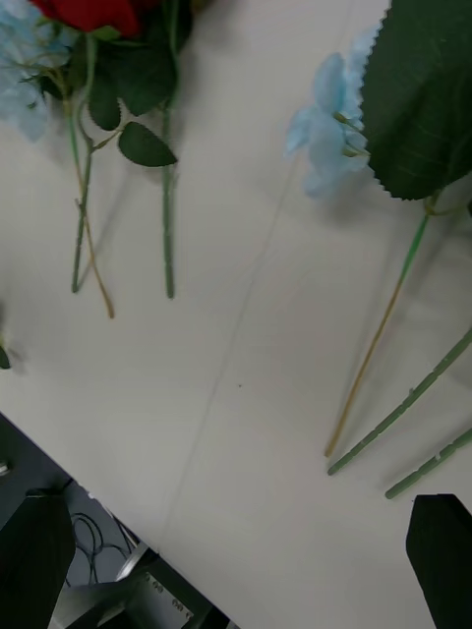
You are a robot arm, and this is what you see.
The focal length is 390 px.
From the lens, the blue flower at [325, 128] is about 0.22 m away.
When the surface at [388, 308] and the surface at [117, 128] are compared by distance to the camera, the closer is the surface at [388, 308].
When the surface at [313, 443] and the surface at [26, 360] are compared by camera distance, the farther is the surface at [26, 360].
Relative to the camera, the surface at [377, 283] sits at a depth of 0.28 m.
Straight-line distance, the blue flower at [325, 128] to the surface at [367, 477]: 0.25 m.
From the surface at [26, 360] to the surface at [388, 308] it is 0.45 m.
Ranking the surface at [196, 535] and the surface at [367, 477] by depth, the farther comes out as the surface at [196, 535].
